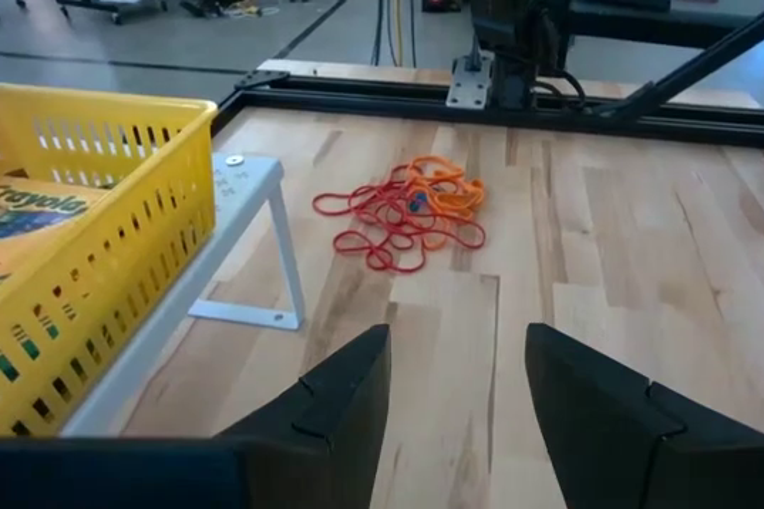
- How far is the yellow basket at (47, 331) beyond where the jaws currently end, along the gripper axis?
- In the pointing direction, the distance still to close between the jaws and the yellow basket at (47, 331) is 16 mm.
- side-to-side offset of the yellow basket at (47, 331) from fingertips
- The left/right gap between the gripper fingers and the yellow basket at (47, 331) measures 114 mm to the left.
